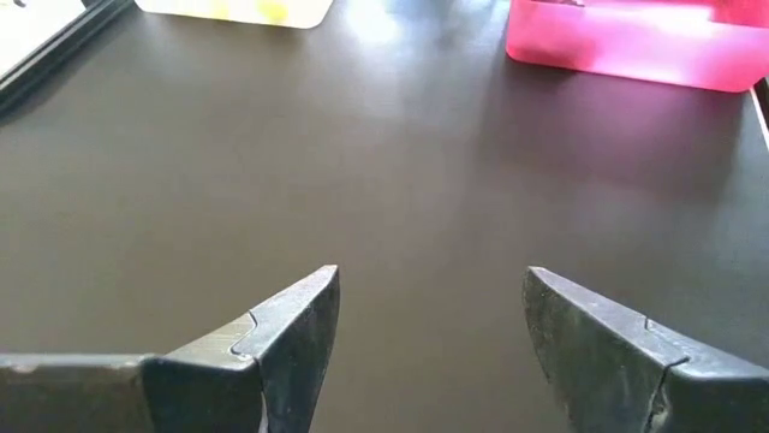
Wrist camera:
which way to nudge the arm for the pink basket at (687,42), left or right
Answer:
Right
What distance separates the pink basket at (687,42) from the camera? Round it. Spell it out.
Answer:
Thirty-five centimetres
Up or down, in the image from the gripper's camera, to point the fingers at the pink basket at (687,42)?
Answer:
Up
